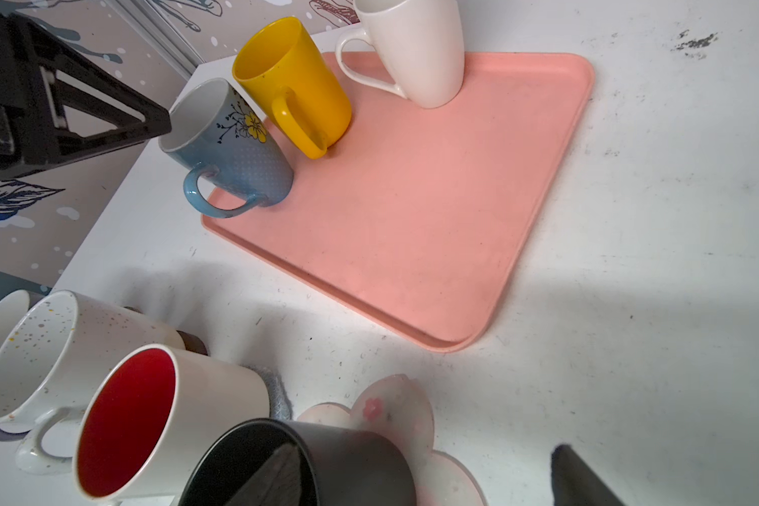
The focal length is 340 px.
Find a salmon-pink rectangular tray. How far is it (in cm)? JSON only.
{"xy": [401, 223], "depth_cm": 30.3}
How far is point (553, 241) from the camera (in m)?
0.247
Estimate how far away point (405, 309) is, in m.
0.267
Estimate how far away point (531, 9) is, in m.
0.364
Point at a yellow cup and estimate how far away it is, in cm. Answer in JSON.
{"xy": [280, 69], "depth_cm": 30.3}
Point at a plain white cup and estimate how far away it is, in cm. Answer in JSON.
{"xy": [414, 17], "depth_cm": 26.3}
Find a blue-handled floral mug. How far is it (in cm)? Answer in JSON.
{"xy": [219, 141], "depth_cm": 31.0}
